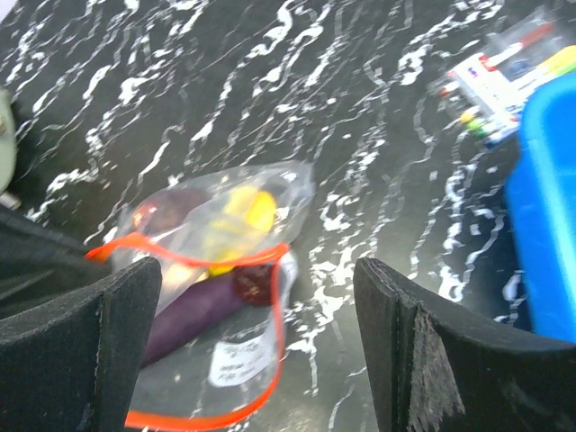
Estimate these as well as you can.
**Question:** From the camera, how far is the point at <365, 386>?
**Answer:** 36.8 centimeters

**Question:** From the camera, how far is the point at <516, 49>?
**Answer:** 43.2 centimeters

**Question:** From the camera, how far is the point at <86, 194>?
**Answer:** 46.2 centimeters

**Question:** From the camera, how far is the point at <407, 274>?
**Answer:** 39.0 centimeters

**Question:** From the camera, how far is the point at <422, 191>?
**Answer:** 41.1 centimeters

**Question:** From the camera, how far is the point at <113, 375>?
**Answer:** 10.4 centimeters

